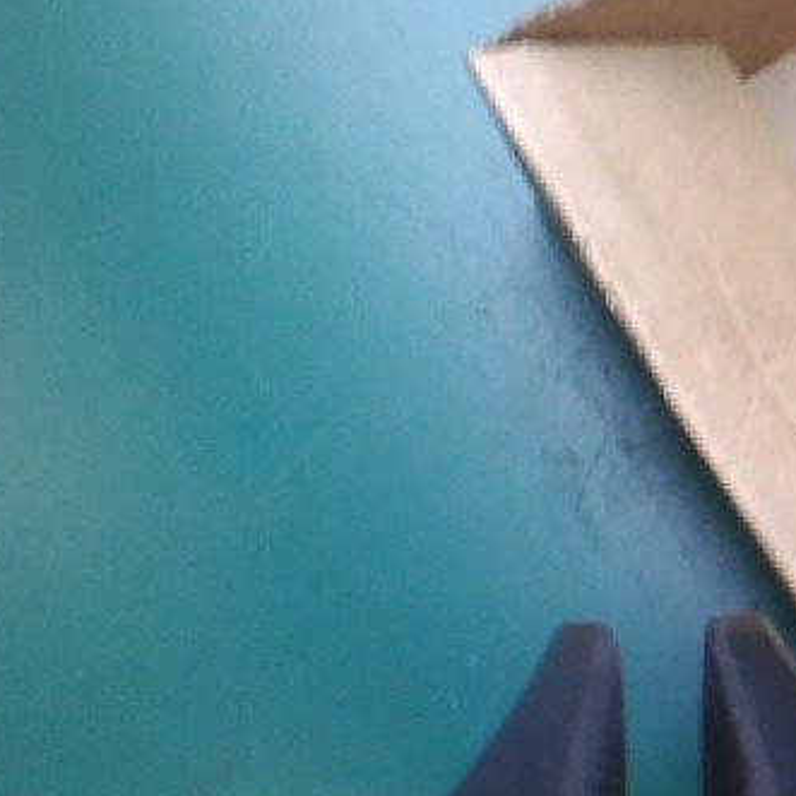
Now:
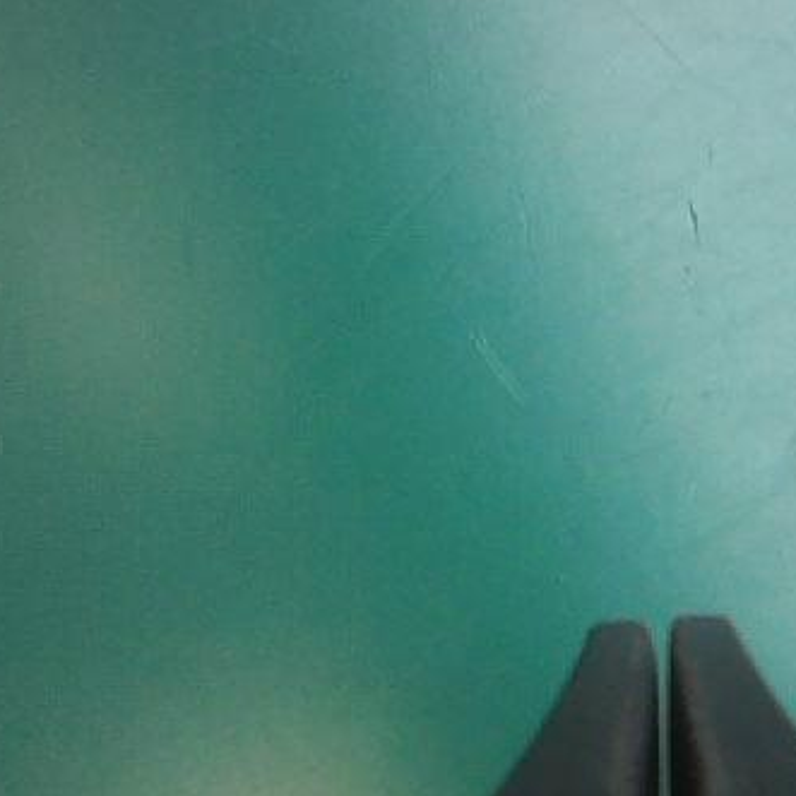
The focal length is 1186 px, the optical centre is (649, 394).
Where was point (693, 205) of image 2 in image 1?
out of view
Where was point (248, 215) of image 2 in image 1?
out of view
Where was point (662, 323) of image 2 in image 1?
out of view
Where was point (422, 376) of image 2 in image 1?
out of view
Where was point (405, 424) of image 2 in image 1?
out of view
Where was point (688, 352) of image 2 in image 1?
out of view
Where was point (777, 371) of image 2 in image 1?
out of view
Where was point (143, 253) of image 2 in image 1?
out of view
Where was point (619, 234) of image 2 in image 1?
out of view
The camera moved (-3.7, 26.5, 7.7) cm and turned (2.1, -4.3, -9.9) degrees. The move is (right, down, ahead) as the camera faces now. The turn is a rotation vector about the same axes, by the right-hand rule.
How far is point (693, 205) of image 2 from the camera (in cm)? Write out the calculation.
In image 1: out of view, so can't triangulate
Depth by eye ≈ 26.2 cm
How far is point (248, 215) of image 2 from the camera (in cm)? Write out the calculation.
In image 1: out of view, so can't triangulate
Depth by eye ≈ 27.2 cm
